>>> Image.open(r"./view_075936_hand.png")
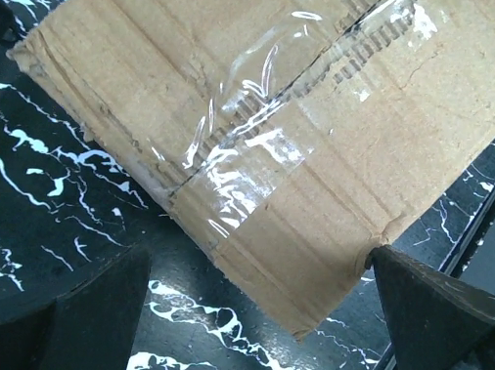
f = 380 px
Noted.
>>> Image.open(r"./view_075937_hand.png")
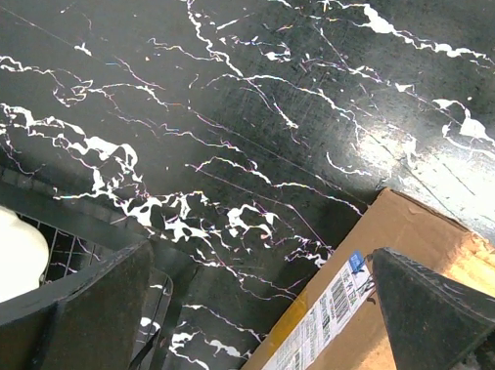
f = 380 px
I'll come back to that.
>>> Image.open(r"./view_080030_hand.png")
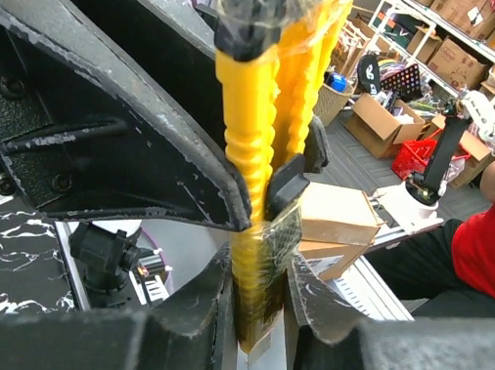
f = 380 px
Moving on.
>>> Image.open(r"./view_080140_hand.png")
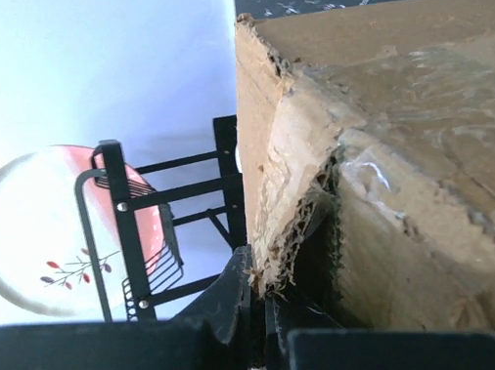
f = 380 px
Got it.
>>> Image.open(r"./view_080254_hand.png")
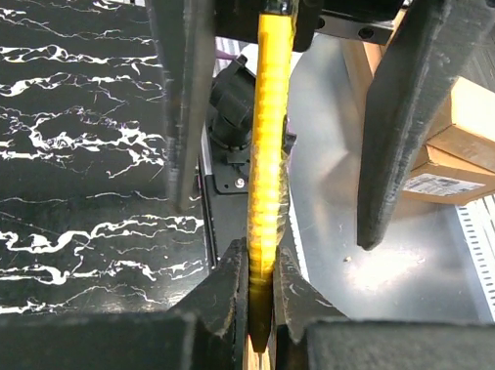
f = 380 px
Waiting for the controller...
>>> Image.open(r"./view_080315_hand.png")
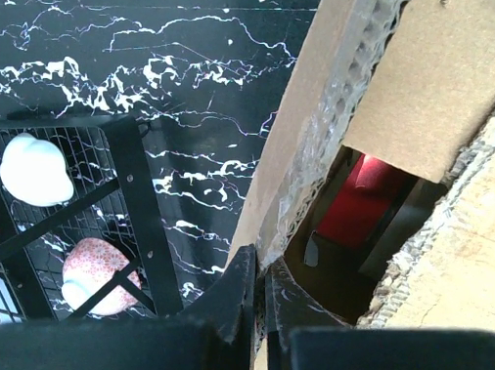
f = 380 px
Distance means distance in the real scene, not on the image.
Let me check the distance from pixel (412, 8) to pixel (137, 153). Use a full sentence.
The vector from pixel (412, 8) to pixel (137, 153) has a length of 34.4 cm.
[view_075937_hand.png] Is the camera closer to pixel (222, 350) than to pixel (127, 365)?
nope
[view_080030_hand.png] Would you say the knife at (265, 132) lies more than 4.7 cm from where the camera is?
yep
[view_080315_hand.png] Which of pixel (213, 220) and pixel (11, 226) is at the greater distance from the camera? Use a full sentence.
Comparing pixel (11, 226) and pixel (213, 220), the more distant object is pixel (11, 226).
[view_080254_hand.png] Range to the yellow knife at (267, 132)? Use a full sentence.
In camera coordinates, the yellow knife at (267, 132) has a depth of 11.6 cm.
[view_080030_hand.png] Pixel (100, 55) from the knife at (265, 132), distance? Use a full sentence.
Going straight from pixel (100, 55) to the knife at (265, 132) covers 3.9 cm.
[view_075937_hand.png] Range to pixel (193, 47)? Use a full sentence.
Looking through the camera, pixel (193, 47) is about 32.1 cm away.
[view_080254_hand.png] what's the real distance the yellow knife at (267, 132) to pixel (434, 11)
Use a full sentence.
The straight-line distance between the yellow knife at (267, 132) and pixel (434, 11) is 5.4 cm.
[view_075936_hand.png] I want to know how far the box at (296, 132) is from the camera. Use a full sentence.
The range from the camera to the box at (296, 132) is 13.9 cm.
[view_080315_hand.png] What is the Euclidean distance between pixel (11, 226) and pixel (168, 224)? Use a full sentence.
The segment joining pixel (11, 226) and pixel (168, 224) has a length of 27.2 cm.
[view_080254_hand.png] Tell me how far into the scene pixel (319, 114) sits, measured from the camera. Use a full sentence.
The range from the camera to pixel (319, 114) is 67.7 cm.
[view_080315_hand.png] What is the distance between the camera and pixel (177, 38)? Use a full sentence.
Along the camera's viewing axis, pixel (177, 38) is 38.7 cm out.
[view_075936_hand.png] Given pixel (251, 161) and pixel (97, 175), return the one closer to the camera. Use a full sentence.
Of pixel (97, 175) and pixel (251, 161), the one nearer the lens is pixel (251, 161).
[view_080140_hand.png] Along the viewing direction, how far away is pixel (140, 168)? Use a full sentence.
Along the camera's viewing axis, pixel (140, 168) is 61.1 cm out.
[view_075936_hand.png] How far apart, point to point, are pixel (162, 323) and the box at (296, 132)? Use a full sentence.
Between pixel (162, 323) and the box at (296, 132), the distance is 22.9 cm.
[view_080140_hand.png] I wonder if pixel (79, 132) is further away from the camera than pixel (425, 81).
yep
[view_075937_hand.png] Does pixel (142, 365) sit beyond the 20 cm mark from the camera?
yep
